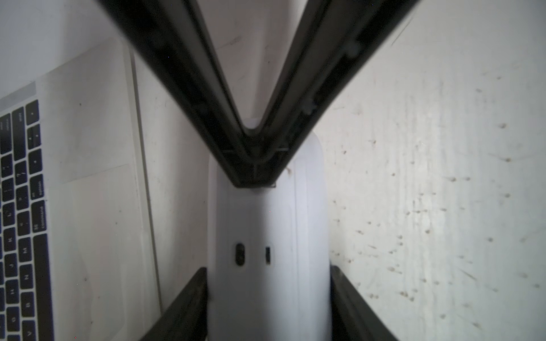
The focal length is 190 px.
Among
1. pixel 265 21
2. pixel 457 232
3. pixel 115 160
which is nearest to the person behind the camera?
pixel 457 232

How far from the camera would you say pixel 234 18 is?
10.3 centimetres

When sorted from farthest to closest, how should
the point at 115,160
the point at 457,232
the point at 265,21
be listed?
the point at 115,160 > the point at 265,21 > the point at 457,232

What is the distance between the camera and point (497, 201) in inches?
2.92

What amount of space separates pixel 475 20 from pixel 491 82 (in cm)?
2.5

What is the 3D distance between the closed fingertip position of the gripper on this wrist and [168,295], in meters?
0.06

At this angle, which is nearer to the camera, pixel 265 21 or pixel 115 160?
pixel 265 21

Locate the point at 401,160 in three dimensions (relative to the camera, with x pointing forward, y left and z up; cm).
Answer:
(8.2, -5.7, 0.2)

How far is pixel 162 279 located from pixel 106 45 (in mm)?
142

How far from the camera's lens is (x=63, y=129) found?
0.13 metres

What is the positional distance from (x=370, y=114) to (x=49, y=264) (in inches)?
8.49

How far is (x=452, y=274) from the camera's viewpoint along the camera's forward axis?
77 mm

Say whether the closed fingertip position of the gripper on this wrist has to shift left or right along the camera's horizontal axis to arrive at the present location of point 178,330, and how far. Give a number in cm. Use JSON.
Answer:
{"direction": "left", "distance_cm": 3.0}

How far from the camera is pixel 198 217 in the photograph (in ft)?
0.34

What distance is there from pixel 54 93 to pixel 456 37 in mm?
237

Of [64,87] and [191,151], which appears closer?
[191,151]

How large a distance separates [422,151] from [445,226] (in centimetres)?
3.0

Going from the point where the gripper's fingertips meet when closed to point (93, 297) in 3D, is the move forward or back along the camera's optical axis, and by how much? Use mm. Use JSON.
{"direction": "forward", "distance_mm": 23}

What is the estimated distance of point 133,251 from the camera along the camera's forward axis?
0.370 feet

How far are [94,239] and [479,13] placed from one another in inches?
8.77

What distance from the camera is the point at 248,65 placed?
100 mm

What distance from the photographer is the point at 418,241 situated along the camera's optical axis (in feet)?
0.26

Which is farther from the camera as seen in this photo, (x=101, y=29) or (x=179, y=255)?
(x=101, y=29)

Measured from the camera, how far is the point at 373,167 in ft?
0.28

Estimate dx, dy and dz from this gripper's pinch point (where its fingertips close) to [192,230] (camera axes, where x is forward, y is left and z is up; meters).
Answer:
(0.010, 0.042, 0.018)

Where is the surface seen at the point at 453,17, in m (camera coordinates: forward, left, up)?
(0.079, -0.076, 0.058)

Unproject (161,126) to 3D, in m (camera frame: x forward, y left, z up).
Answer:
(0.112, 0.064, 0.022)
